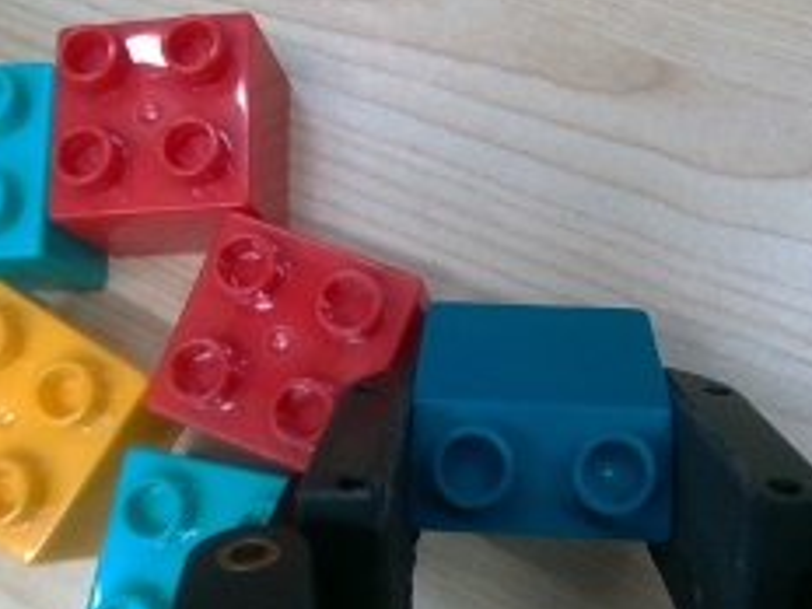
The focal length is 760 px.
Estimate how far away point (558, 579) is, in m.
0.118
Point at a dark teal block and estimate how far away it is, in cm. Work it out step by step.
Pixel: (540, 414)
Edge pixels: (415, 416), (670, 426)
Size in the image = sqrt((670 - 415)^2 + (426 - 416)^2) = 255 px
True size: about 2.8 cm
Depth = focal length * true size / size in the image = 760 * 2.8 / 255 = 8.3 cm
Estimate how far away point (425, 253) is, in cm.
12.7
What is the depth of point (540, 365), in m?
0.090
